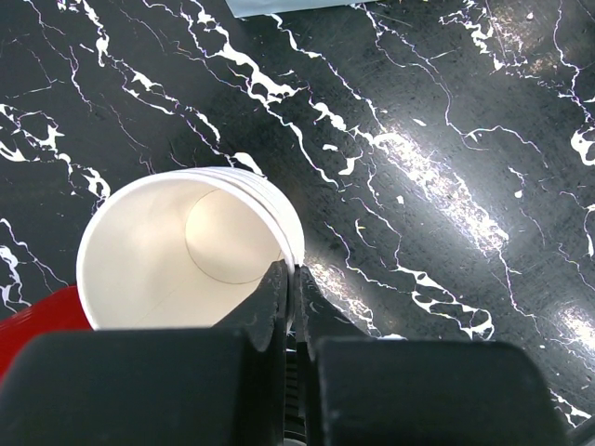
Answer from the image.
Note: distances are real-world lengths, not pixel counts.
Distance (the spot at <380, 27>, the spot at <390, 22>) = 8 millimetres
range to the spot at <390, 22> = 259 millimetres
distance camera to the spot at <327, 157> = 280 millimetres
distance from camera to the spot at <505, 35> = 257 millimetres
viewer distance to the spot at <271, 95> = 273 millimetres
